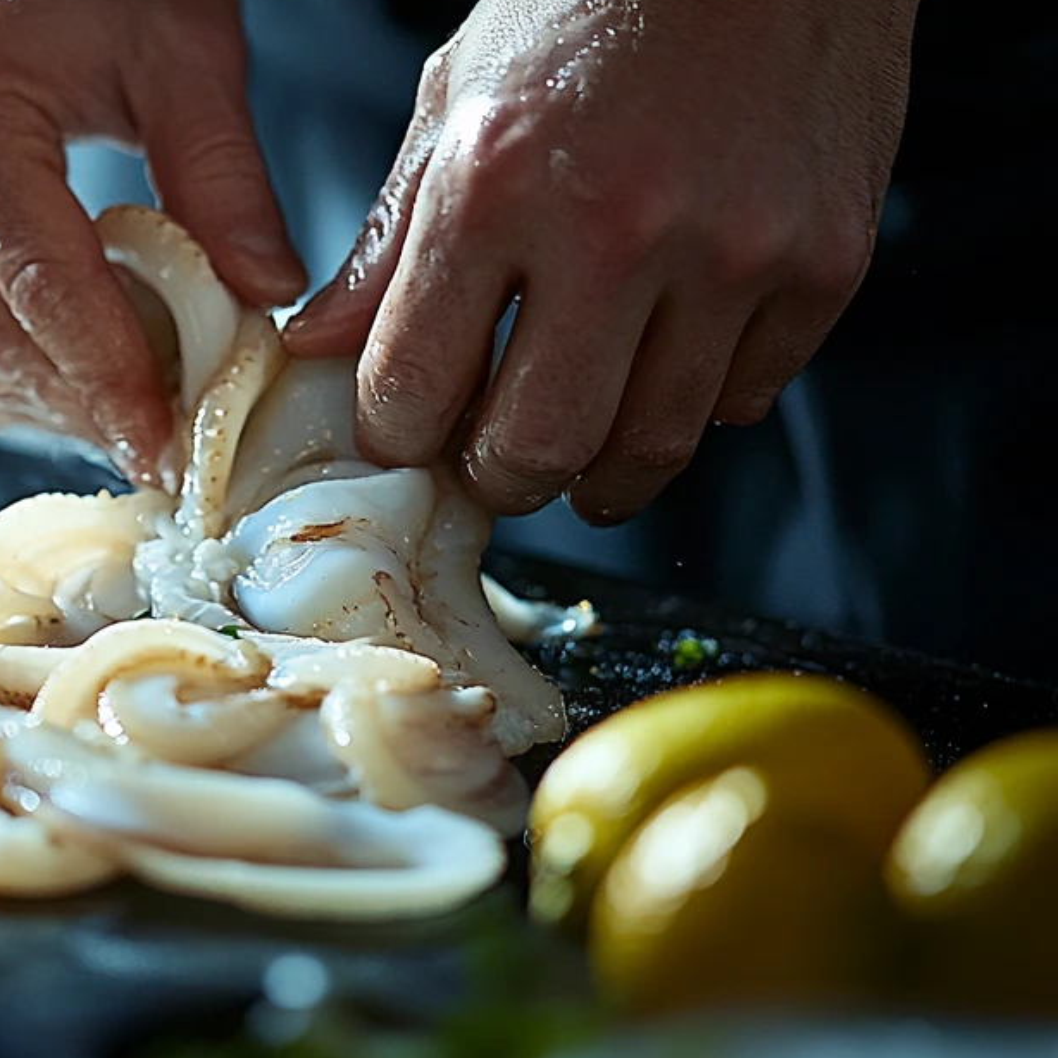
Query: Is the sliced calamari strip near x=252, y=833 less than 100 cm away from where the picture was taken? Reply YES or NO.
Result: YES
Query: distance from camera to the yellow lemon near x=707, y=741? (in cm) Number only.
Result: 64.1
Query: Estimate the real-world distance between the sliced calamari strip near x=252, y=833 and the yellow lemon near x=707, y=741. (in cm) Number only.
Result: 9.1
